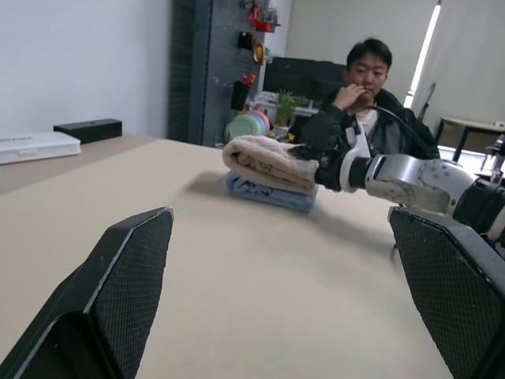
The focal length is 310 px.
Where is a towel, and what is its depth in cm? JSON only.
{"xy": [260, 158], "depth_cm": 47.9}
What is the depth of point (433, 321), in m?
0.08
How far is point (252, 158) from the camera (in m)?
0.49
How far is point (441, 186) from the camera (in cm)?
36.6
